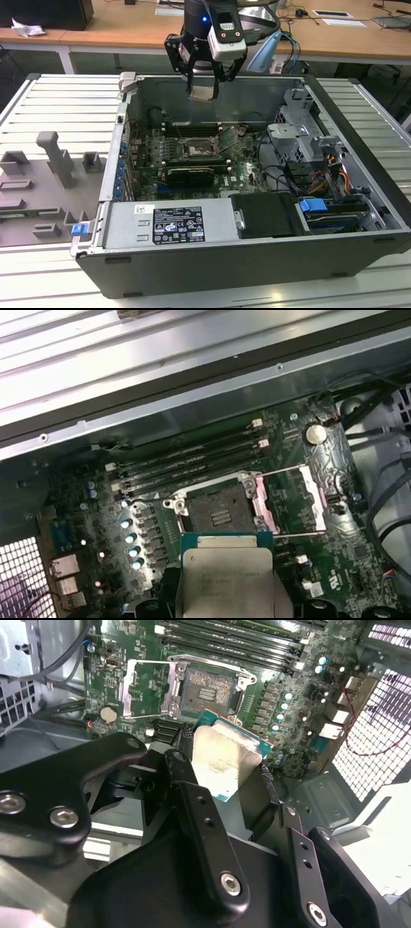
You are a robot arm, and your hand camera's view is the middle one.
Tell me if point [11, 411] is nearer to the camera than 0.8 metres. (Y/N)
Y
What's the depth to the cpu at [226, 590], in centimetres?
The depth of the cpu at [226, 590] is 16 centimetres.
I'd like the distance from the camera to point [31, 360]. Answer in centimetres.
The camera is separated from point [31, 360] by 36 centimetres.
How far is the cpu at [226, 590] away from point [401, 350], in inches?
The distance separating the cpu at [226, 590] and point [401, 350] is roughly 9 inches.
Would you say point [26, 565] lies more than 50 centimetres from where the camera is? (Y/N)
N
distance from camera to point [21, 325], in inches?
The depth of point [21, 325] is 14 inches.
